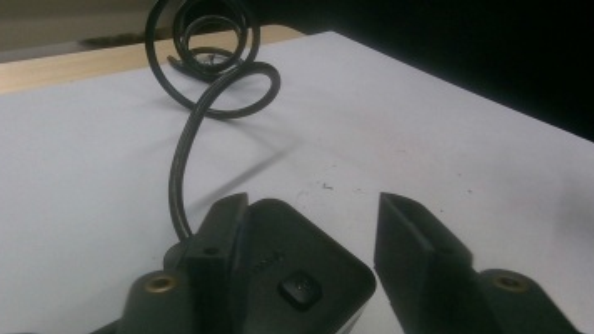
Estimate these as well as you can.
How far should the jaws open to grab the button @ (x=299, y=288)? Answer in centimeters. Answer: 1.2 centimeters.
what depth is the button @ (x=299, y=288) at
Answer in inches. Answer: 4.8 inches.
